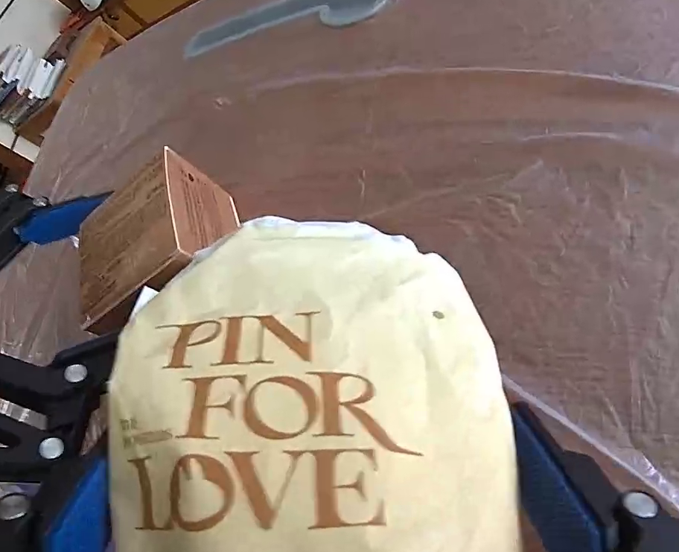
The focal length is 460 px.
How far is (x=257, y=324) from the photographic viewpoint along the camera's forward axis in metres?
0.096

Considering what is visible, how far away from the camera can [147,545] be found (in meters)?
0.074

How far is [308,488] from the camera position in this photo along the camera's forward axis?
0.076 metres

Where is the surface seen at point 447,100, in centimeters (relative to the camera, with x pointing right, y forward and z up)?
(4.2, 16.8, 6.9)

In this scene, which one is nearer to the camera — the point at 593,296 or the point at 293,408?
the point at 293,408

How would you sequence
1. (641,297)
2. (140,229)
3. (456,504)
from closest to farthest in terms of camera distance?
(456,504)
(641,297)
(140,229)

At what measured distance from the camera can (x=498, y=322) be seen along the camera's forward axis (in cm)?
13.2

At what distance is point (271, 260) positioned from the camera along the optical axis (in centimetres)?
10.5

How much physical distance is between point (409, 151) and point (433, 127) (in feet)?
0.046

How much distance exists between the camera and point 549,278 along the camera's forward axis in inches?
5.10

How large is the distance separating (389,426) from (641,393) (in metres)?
0.079

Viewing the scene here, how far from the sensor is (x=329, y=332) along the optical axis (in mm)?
94

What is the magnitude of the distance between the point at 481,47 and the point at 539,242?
9.3cm

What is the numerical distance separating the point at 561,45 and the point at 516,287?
105mm

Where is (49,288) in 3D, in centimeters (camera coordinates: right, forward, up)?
(-19.4, 26.3, -0.7)

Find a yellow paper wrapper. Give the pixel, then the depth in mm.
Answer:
(313, 459), 79 mm

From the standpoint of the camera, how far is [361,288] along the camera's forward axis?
100mm

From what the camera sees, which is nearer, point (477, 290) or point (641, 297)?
point (641, 297)
